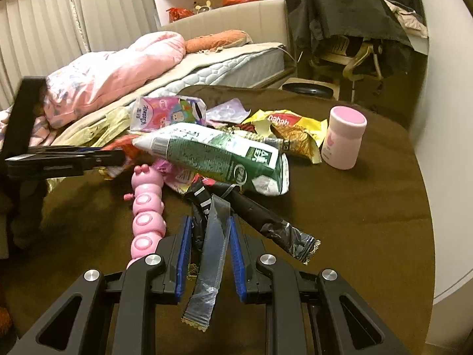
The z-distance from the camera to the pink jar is 7.8 in.
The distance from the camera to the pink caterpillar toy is 7.3 in.
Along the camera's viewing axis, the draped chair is 21.7 in out.
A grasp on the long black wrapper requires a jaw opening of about 0.6 in.
